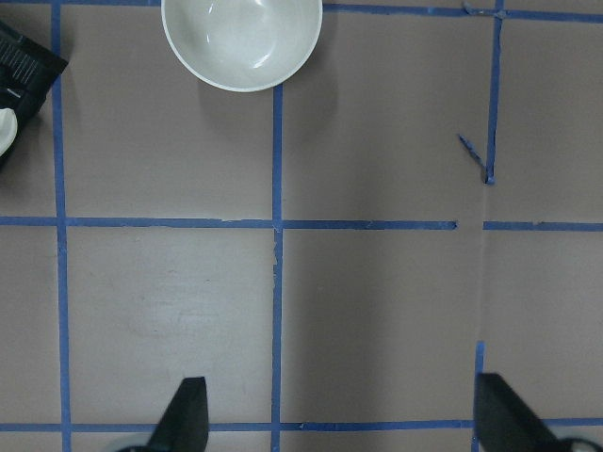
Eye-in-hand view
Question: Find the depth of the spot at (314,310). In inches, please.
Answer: Roughly 19.8 in from the viewpoint.

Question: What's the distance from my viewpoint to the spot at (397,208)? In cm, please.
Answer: About 49.7 cm.

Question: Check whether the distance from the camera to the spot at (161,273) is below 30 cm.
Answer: No.

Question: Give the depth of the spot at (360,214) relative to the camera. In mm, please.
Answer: Close to 496 mm.

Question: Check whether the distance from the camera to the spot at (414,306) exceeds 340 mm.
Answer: Yes.

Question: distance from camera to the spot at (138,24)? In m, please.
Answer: Somewhere near 0.469 m.

